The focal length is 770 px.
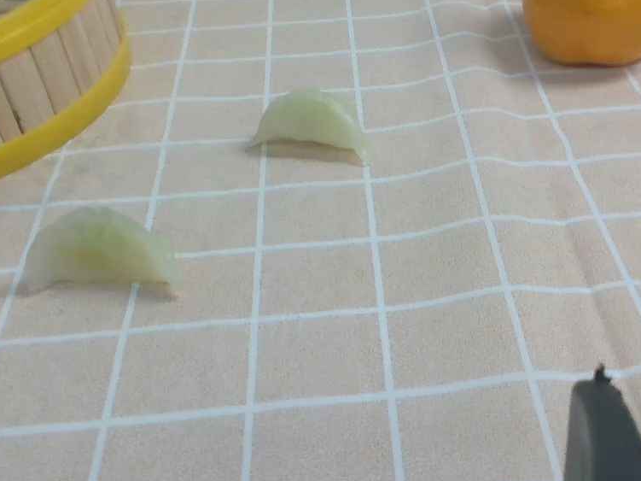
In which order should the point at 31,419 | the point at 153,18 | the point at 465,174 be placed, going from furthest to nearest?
the point at 153,18, the point at 465,174, the point at 31,419

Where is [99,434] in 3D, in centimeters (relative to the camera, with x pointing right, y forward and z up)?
(-7.4, 26.6, -6.5)

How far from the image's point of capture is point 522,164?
35.2 cm

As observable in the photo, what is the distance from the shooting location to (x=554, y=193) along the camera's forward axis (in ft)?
1.099

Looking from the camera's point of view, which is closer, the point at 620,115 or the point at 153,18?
the point at 620,115

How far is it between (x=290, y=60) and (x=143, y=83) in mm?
83

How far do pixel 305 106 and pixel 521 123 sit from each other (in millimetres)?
106

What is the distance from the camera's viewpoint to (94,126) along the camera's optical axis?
40.7 centimetres

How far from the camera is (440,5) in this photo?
477mm

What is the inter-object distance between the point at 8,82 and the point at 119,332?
0.451 feet

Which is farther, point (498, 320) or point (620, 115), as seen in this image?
point (620, 115)

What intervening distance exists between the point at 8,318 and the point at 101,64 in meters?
0.154

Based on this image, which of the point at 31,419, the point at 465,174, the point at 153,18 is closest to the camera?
the point at 31,419

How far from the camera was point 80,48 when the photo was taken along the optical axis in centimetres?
38.6

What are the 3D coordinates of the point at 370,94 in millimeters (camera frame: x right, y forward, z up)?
(26, 409, 77)

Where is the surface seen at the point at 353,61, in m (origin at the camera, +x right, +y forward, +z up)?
(0.019, 0.437, 0.101)

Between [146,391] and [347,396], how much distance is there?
7.2cm

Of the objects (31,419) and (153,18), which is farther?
(153,18)

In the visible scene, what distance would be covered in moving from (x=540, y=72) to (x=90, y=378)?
27.6 cm

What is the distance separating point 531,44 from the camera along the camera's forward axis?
1.425 ft

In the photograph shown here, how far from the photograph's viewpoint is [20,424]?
0.272 meters

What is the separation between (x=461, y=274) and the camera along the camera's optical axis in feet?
1.001

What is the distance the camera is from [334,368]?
27.6 cm
